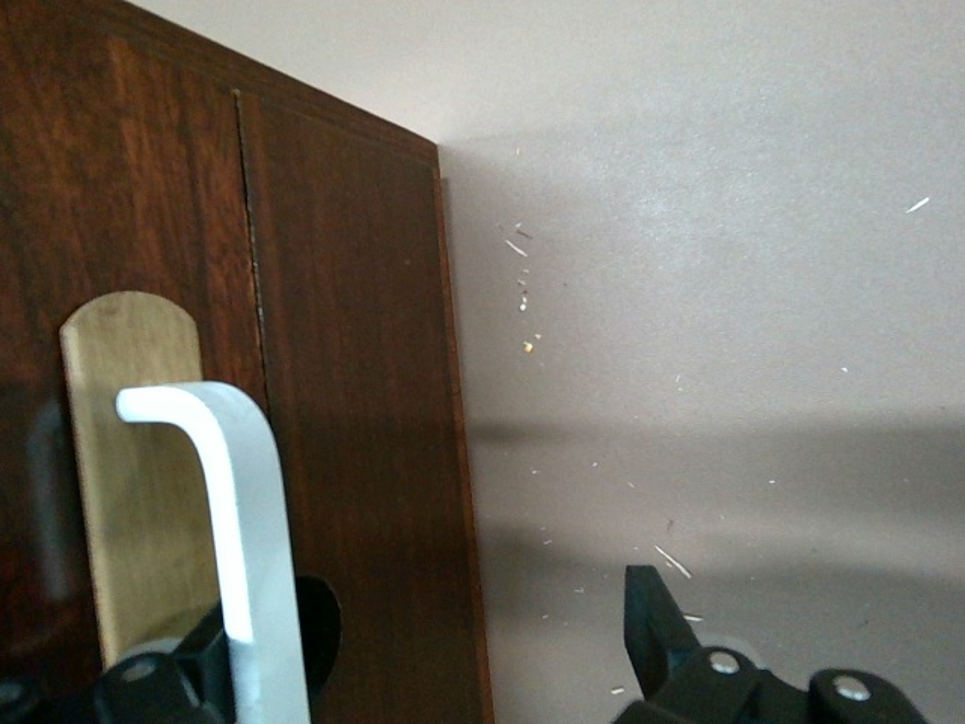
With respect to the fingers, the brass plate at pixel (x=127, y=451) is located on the left.
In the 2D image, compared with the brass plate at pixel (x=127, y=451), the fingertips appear lower.
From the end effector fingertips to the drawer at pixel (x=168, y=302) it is 10.5 centimeters.
